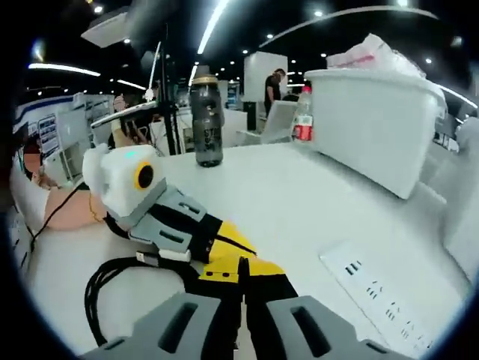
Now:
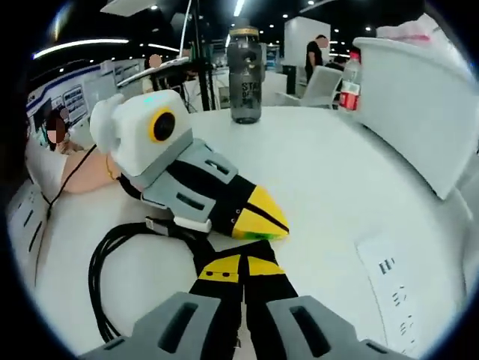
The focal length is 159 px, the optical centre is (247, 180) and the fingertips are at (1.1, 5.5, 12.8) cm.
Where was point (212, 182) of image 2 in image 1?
[186, 220]
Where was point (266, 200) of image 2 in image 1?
[233, 232]
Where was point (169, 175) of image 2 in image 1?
[151, 216]
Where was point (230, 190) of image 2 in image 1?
[202, 226]
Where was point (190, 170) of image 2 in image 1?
[167, 211]
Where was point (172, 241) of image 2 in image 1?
[161, 271]
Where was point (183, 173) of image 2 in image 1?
[162, 214]
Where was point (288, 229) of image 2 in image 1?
[255, 252]
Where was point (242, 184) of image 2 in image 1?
[211, 221]
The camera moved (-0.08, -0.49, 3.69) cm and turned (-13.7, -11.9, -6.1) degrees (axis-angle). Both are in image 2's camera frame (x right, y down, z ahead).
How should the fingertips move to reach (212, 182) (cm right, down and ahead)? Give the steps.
Same point in image 1: (186, 220)
Lens distortion: too large to triangulate
Depth by eye ≈ 14.1 cm
Right of the camera = (x − centre x) × depth / focal length = (212 − 247) × 14.1 / 159 = -3.1 cm
Down from the camera = (y − centre y) × depth / focal length = (182 − 180) × 14.1 / 159 = 0.2 cm
From the fingertips = (right, down, depth) − fingertips = (-3.1, 0.2, 14.1) − (1.1, 5.5, 12.8) = (-4.2, -5.3, 1.3) cm
Between the fingers? no
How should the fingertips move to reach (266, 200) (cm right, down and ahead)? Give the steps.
Same point in image 1: (233, 232)
Lens distortion: too large to triangulate
Depth by eye ≈ 14.0 cm
Right of the camera = (x − centre x) × depth / focal length = (266 − 247) × 14.0 / 159 = 1.7 cm
Down from the camera = (y − centre y) × depth / focal length = (200 − 180) × 14.0 / 159 = 1.8 cm
From the fingertips = (right, down, depth) − fingertips = (1.7, 1.8, 14.0) − (1.1, 5.5, 12.8) = (0.6, -3.7, 1.2) cm
Between the fingers? no
